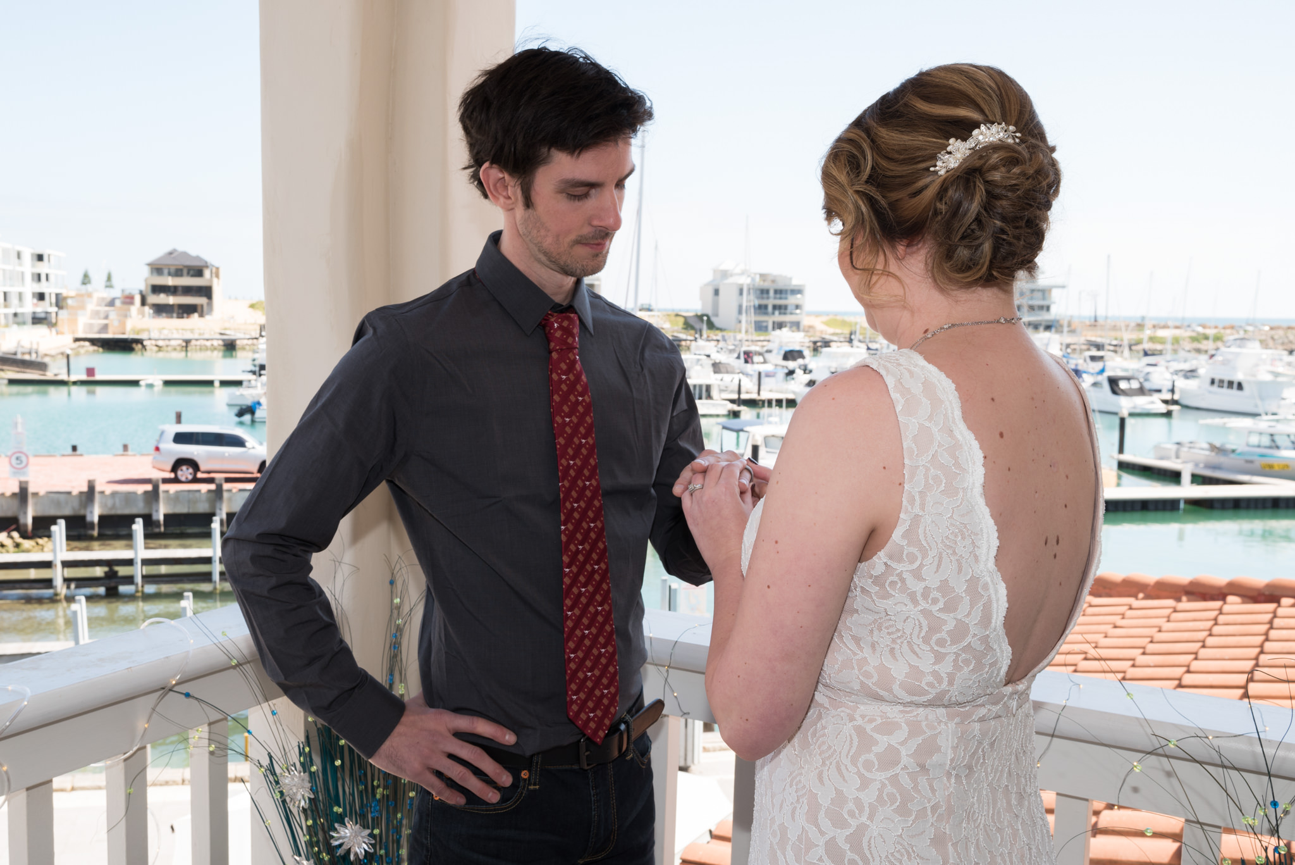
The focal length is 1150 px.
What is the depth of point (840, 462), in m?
1.00
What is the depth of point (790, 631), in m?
1.03
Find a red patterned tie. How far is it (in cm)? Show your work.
Position in the image: (583, 538)
Edge pixels: (563, 312), (599, 741)
Span in pixels = √((599 − 563)² + (741 − 312)²) = 431 px
Physical span ≈ 53.9 cm
Distance from the camera = focal length × physical span ÷ span in pixels = 1150 × 53.9 ÷ 431 = 143.8 cm
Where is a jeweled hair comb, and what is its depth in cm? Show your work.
Position in the image: (973, 144)
Edge pixels: (931, 166), (1014, 126)
Span in pixels = √((1014 − 931)² + (166 − 126)²) = 92 px
Physical span ≈ 8.2 cm
Distance from the camera = focal length × physical span ÷ span in pixels = 1150 × 8.2 ÷ 92 = 102.5 cm
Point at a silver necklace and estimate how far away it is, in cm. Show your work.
Position in the image: (965, 324)
Edge pixels: (908, 347), (1018, 316)
Span in pixels = √((1018 − 908)² + (347 − 316)²) = 114 px
Physical span ≈ 10.8 cm
Distance from the camera = focal length × physical span ÷ span in pixels = 1150 × 10.8 ÷ 114 = 108.9 cm
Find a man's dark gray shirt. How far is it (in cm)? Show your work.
Position in the image: (468, 501)
Edge pixels: (297, 703), (627, 314)
Span in pixels = √((627 − 297)² + (703 − 314)²) = 510 px
Physical span ≈ 63.6 cm
Distance from the camera = focal length × physical span ÷ span in pixels = 1150 × 63.6 ÷ 510 = 143.4 cm
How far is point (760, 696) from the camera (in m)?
1.06
